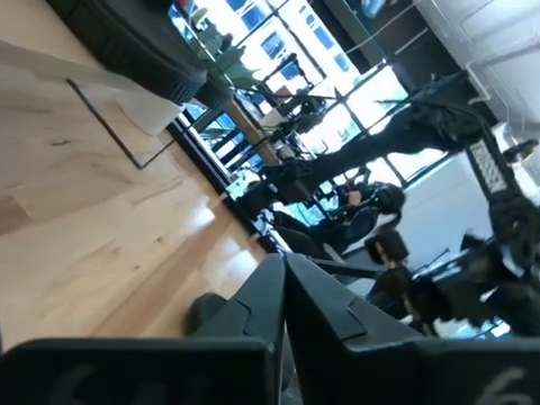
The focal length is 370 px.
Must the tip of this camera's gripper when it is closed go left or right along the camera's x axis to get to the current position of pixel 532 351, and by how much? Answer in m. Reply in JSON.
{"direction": "right", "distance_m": 0.020}

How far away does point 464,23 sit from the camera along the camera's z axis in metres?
3.702

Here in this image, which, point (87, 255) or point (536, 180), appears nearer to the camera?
point (87, 255)

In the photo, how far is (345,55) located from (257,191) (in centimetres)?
382.0

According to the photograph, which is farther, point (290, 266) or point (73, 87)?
point (73, 87)

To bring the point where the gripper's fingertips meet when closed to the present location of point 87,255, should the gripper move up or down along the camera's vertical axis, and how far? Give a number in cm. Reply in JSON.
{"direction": "down", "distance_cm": 2.9}

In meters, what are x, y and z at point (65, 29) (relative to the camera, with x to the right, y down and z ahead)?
(-0.114, -0.097, 0.198)

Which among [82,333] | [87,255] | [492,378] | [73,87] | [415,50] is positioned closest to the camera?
[492,378]

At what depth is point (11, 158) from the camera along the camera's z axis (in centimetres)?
31.8

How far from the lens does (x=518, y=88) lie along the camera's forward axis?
3758mm

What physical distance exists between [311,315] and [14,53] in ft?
0.537

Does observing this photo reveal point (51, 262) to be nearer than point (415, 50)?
Yes

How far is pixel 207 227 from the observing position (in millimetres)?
606

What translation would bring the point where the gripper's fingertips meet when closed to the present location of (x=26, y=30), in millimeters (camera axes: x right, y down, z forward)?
(-116, -98, 50)

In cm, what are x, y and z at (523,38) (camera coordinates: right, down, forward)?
(223.9, -144.7, 330.3)

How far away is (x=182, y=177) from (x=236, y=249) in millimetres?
163

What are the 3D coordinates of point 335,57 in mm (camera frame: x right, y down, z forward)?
(735, -1624, 4133)

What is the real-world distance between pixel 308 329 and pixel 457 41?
469.4cm

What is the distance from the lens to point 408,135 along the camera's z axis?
64.5 centimetres

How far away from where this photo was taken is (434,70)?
4229 mm

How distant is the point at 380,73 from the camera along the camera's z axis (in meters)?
4.220

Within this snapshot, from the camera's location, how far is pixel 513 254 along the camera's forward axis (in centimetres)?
43.9

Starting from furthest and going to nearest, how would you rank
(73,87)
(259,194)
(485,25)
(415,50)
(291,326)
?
(415,50)
(485,25)
(259,194)
(73,87)
(291,326)

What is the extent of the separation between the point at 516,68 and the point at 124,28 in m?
4.332

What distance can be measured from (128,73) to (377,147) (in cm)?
54.7

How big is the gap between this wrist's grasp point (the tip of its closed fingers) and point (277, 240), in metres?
0.737

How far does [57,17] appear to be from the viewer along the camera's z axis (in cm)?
19.9
